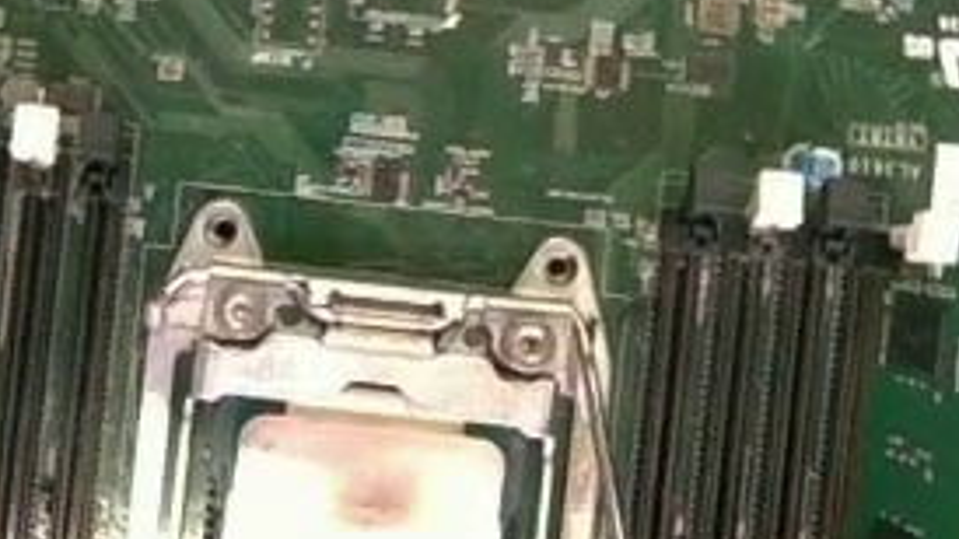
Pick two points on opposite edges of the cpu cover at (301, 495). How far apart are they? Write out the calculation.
Real size: about 7.9 cm
Edges: (129, 510), (610, 470)
Size in the image = sqrt((610 - 129)^2 + (510 - 470)^2) = 483 px
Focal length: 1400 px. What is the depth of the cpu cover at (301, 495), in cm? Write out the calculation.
Distance = focal length * real size / size in the image = 1400 * 7.9 / 483 = 22.9 cm
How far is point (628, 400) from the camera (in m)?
0.227
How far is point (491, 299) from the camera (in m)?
0.223
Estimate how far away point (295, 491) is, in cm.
22.0
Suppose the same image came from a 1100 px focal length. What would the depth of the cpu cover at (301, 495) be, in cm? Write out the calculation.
Distance = focal length * real size / size in the image = 1100 * 7.9 / 483 = 18.0 cm
